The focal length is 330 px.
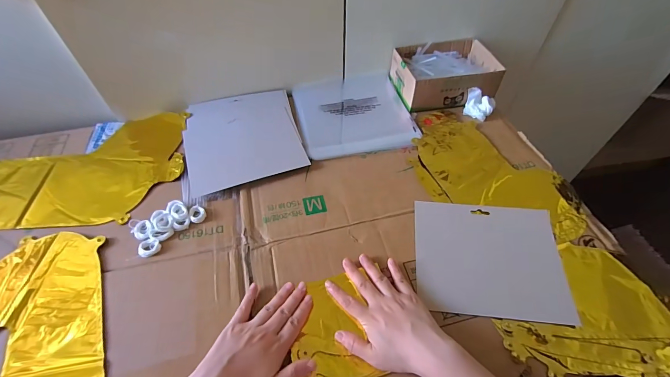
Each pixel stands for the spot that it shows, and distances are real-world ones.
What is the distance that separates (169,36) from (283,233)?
44.7 cm

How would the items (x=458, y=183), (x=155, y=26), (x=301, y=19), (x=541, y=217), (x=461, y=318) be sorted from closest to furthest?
(x=461, y=318), (x=541, y=217), (x=458, y=183), (x=155, y=26), (x=301, y=19)

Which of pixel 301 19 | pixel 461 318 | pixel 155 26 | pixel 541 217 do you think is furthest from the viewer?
pixel 301 19

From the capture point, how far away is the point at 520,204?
0.504 metres

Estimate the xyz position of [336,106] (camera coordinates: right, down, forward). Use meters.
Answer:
(0.003, -0.164, 0.650)

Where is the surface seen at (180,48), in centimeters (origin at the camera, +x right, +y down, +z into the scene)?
(-30.0, -27.2, 63.1)

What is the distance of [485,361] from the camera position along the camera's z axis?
382mm

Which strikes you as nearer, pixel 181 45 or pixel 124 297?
pixel 124 297

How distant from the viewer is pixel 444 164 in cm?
56.3

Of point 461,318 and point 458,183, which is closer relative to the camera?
point 461,318

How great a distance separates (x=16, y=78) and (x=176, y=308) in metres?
1.067

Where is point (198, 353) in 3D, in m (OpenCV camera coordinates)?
(-0.160, 0.193, 0.381)

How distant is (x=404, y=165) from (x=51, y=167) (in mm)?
605

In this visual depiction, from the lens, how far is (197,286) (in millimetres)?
428

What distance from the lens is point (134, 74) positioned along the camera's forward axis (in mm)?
613

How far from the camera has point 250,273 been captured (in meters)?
0.442

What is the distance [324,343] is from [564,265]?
1.111 ft

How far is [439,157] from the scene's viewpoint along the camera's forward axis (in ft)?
1.881

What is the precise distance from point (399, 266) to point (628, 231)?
2.261 ft

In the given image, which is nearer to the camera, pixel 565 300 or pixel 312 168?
pixel 565 300

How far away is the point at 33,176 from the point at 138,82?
0.235 meters

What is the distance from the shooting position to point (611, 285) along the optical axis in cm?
42.8

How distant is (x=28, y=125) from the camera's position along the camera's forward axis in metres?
1.033
